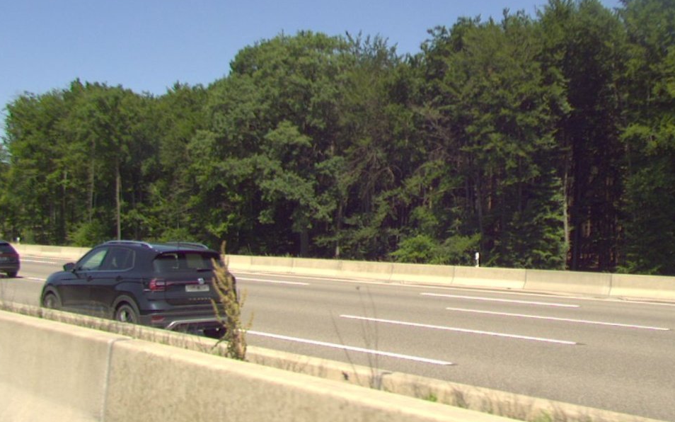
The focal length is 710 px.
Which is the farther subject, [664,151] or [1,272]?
[664,151]

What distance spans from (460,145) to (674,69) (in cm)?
2260

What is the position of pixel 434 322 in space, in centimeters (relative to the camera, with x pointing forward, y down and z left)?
(1525, 236, -212)

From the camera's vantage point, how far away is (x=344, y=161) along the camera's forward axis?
63.5 m

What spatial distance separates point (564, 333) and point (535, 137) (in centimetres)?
4738

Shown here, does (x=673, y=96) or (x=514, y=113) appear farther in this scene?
(x=514, y=113)

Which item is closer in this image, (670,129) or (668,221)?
(670,129)

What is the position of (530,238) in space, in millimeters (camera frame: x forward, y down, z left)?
(56658, 2193, -15862)

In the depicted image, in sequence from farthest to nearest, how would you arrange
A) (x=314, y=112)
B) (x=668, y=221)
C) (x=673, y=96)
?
(x=314, y=112) > (x=668, y=221) > (x=673, y=96)

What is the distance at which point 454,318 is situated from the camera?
53.2 feet

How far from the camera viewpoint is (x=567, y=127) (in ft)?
192

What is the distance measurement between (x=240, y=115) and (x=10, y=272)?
39530 millimetres

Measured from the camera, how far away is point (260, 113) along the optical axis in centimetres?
6512

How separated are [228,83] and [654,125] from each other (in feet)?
157

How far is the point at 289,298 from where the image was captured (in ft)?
30.0

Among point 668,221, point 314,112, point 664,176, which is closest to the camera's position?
point 664,176

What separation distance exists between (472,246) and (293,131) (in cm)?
1950

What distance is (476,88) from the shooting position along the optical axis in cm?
5614

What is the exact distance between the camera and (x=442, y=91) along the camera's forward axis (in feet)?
216

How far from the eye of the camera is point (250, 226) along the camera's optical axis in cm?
7737

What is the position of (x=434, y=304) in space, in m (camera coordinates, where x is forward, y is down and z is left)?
(20.59, 2.68, -2.88)

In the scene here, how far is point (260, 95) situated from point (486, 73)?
68.1 feet

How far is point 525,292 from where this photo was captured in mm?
26485
